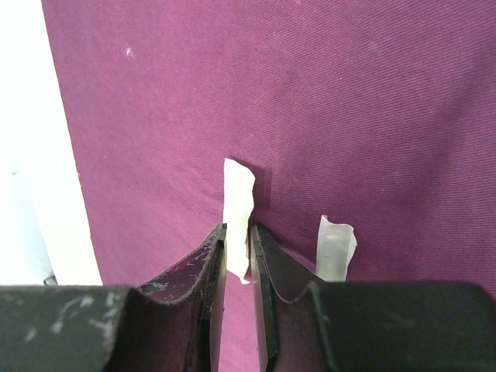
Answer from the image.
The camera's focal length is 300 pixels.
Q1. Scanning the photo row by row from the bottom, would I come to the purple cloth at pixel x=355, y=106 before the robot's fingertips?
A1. no

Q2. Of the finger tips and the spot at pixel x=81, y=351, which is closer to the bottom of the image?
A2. the spot at pixel x=81, y=351

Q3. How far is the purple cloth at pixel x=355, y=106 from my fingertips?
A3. 3in

